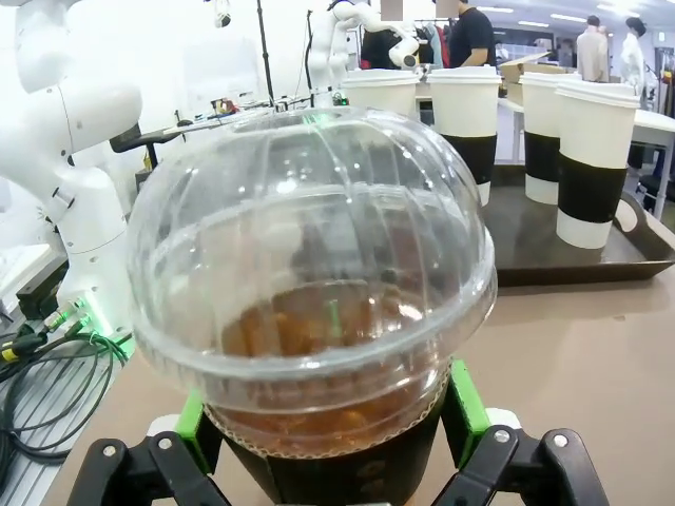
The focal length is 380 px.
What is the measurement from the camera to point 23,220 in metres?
1.943

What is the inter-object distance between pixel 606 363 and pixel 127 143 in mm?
2883

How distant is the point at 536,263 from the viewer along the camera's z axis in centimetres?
33.4

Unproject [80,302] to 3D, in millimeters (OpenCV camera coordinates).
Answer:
(-394, 59, 489)

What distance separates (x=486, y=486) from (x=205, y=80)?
7.437 ft

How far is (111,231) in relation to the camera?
48.7cm

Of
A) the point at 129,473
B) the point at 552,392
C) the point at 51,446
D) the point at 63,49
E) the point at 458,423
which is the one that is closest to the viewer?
the point at 129,473

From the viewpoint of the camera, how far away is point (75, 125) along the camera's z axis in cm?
39.9

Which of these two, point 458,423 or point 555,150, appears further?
point 555,150

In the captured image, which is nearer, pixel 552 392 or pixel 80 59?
pixel 552 392

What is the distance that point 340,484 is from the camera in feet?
0.291

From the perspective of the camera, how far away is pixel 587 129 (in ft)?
0.909

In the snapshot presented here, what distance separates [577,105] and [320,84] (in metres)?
1.911

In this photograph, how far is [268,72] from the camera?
2125 mm

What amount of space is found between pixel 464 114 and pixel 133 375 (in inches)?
16.28

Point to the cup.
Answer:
(317,286)

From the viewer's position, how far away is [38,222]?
6.797 ft

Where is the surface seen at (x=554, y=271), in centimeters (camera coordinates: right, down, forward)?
(18.2, 0.7, 28.7)
